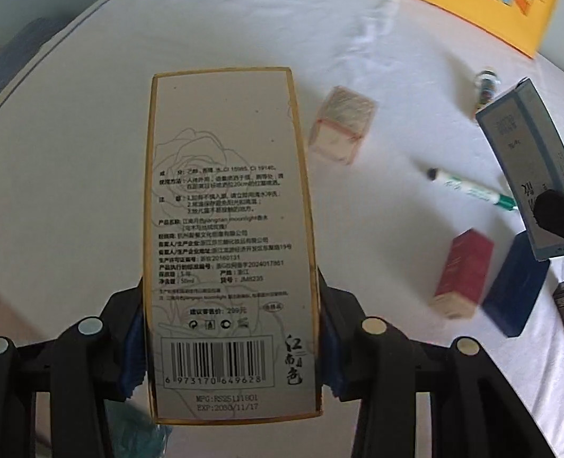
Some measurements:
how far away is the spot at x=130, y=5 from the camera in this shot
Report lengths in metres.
0.339 metres

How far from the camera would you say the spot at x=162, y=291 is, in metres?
0.083 metres

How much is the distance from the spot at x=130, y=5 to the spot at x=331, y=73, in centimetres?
30.0 centimetres

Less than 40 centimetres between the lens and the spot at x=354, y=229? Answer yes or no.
Yes

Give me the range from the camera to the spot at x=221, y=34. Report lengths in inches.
12.7 inches

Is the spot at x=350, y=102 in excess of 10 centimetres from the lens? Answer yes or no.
Yes

